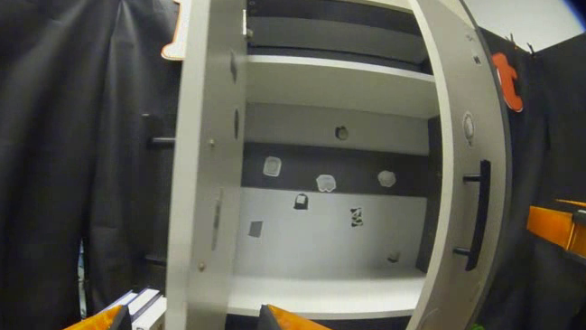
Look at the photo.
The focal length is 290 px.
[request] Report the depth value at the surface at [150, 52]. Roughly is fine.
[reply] 738mm.
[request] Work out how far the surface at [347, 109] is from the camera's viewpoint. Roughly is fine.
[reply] 706mm.
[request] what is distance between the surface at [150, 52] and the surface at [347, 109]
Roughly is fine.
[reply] 597mm.
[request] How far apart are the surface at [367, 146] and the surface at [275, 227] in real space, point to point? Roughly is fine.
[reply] 316mm.
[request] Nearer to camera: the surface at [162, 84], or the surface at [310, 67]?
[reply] The surface at [310, 67].
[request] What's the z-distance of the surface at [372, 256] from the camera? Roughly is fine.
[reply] 693mm.
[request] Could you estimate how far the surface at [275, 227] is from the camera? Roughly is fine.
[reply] 672mm.
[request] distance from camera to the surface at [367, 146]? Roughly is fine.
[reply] 705mm.
